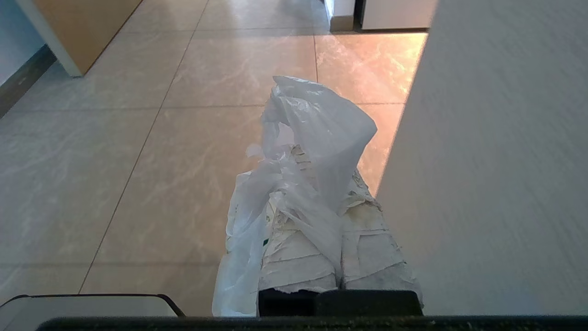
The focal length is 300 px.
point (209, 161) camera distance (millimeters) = 956
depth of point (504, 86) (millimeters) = 183
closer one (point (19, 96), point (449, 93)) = point (449, 93)
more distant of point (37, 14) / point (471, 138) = point (37, 14)
